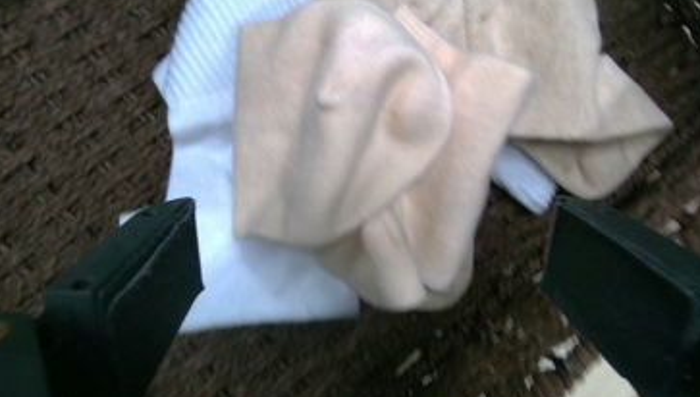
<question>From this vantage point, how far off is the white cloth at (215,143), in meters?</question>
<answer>0.167 metres</answer>
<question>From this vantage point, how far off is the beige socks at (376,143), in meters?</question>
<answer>0.133 metres</answer>
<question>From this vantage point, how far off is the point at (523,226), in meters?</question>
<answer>0.203 metres</answer>
